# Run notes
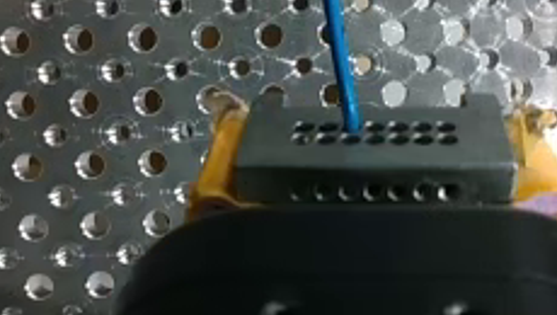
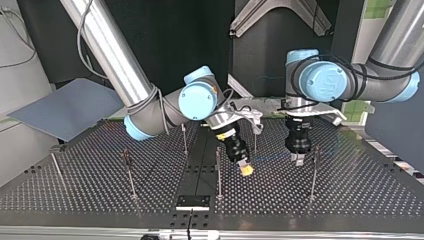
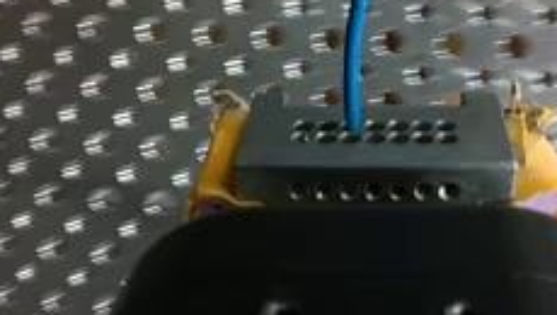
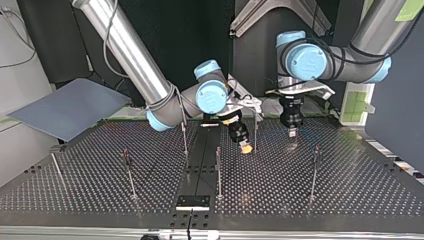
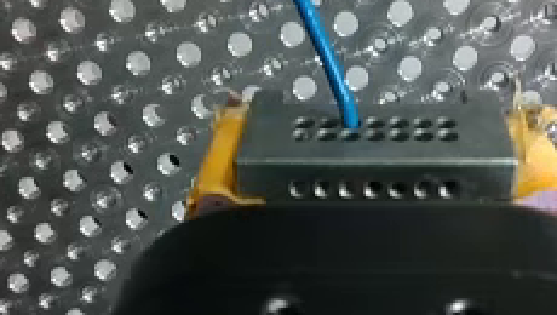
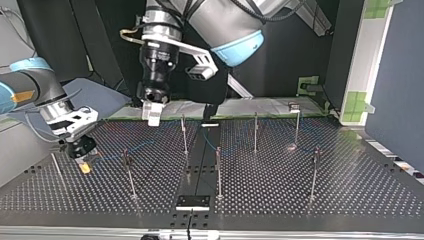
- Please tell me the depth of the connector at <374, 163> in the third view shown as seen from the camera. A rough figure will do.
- It's 10 cm away.
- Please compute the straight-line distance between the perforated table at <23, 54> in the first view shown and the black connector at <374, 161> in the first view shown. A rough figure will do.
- It's about 17 cm.
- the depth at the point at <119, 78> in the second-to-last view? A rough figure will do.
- I'd say 29 cm.
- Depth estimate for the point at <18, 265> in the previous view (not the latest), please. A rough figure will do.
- 32 cm or so.
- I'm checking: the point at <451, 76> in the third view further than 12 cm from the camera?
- yes
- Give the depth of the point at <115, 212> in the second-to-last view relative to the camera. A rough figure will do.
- I'd say 30 cm.
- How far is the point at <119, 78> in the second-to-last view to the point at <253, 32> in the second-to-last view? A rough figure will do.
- Estimated: 6 cm.
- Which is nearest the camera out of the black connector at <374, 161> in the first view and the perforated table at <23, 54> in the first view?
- The black connector, it seems.
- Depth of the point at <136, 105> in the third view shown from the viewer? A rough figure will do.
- I'd say 26 cm.
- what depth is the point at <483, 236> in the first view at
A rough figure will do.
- The camera is 8 cm from the point at <483, 236> in the first view.
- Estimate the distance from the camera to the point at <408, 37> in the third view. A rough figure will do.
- The point at <408, 37> in the third view sits about 23 cm away.
